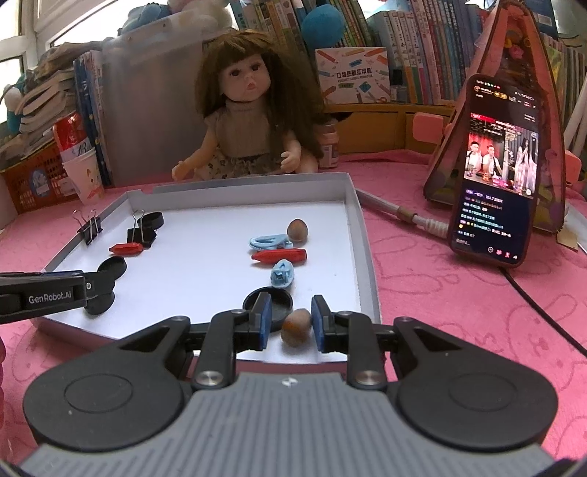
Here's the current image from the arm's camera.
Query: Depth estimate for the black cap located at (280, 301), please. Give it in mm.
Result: Estimated at 183 mm.
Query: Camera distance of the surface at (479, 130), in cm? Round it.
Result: Close to 18 cm.
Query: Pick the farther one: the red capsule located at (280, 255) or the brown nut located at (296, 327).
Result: I think the red capsule.
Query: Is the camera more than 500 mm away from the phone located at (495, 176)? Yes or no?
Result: No.
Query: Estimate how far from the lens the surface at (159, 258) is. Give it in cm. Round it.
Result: Roughly 25 cm.
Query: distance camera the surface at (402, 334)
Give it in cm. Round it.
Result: 8 cm.
